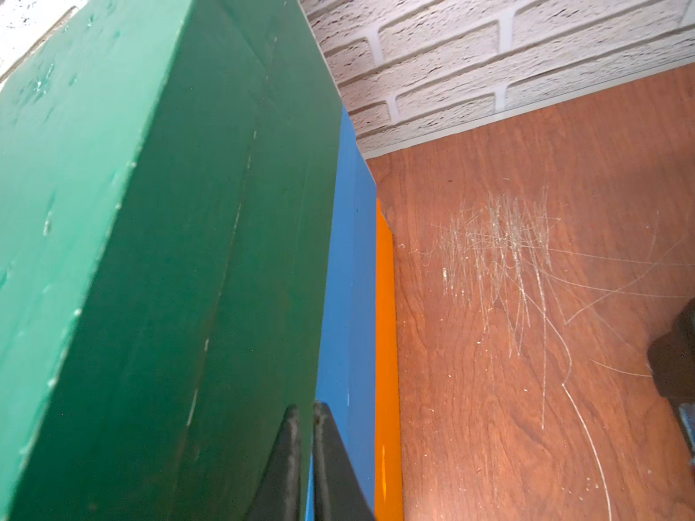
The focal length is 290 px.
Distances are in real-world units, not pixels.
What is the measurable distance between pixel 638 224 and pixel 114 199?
43.8 centimetres

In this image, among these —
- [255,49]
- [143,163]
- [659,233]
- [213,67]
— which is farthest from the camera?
[659,233]

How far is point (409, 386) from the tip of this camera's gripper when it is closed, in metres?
0.28

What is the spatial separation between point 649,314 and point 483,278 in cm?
13.4

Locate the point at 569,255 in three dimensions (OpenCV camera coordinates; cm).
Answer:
(23.3, -0.5, 34.3)

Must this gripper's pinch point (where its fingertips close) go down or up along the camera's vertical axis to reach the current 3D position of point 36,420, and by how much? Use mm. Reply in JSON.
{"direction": "up", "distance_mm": 21}

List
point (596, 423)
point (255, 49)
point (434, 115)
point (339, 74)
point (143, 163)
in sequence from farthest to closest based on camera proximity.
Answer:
point (434, 115)
point (339, 74)
point (596, 423)
point (255, 49)
point (143, 163)

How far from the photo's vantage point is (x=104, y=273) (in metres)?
0.06

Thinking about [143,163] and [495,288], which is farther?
[495,288]

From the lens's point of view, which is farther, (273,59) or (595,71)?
(595,71)

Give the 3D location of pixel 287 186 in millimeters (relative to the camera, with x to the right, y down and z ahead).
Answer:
(-28, -31, 130)

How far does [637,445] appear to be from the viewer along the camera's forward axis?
0.912ft

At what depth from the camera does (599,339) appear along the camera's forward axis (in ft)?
1.02

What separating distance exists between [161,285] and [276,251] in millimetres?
50

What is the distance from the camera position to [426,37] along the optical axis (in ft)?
1.18

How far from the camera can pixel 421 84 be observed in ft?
1.34

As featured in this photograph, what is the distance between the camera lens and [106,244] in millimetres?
61

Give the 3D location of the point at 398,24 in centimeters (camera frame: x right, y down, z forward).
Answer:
(5.7, -25.3, 34.3)

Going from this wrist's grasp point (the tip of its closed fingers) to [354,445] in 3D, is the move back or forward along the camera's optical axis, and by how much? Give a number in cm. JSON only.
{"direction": "forward", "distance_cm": 9.9}

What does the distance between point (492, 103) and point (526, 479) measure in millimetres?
415

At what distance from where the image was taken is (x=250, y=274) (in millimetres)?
102

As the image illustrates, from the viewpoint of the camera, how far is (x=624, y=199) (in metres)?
0.34

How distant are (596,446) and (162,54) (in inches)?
15.72

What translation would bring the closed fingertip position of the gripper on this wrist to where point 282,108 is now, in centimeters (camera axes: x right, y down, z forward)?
(-2.0, -11.5, 3.7)

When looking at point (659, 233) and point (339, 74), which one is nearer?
point (659, 233)

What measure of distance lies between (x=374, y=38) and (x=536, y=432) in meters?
0.43

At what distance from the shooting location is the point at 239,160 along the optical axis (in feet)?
0.34
